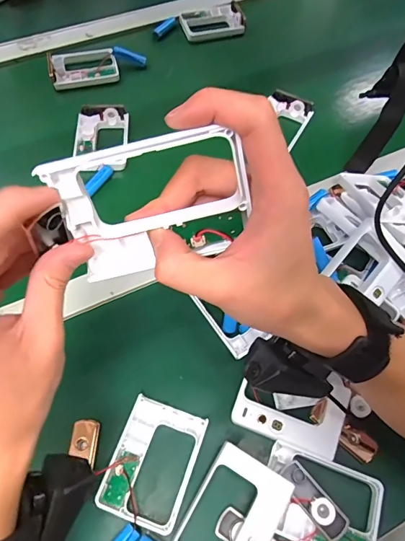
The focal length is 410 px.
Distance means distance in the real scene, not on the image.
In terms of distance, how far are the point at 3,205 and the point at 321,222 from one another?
14.45 inches

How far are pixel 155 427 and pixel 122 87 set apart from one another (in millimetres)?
492

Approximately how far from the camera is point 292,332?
0.754ft

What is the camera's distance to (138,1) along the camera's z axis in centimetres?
73.6

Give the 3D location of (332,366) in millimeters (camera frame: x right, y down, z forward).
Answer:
(80, 59, 252)

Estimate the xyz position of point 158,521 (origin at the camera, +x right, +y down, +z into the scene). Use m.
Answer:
(-0.037, 0.206, 0.337)

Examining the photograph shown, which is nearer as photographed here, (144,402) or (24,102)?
(144,402)

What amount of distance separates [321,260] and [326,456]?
18.3 centimetres

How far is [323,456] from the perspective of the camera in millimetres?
354

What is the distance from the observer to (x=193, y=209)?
8.17 inches

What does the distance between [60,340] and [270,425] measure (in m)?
0.23

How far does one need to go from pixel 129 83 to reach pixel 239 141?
50.9 cm

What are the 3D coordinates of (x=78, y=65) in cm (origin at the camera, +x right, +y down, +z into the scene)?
(-18.5, -30.7, 61.2)

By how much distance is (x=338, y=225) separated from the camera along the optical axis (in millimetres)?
435

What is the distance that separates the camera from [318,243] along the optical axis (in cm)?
41.6

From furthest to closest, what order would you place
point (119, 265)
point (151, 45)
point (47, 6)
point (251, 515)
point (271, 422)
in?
point (47, 6) → point (151, 45) → point (271, 422) → point (251, 515) → point (119, 265)

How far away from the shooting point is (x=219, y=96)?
0.17 metres

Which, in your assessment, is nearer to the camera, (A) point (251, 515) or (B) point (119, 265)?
(B) point (119, 265)

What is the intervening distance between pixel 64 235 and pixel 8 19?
674 mm

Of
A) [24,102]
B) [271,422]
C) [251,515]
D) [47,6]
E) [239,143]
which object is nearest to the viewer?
[239,143]

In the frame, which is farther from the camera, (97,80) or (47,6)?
(47,6)

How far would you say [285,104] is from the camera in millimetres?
578

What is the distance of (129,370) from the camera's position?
397 mm
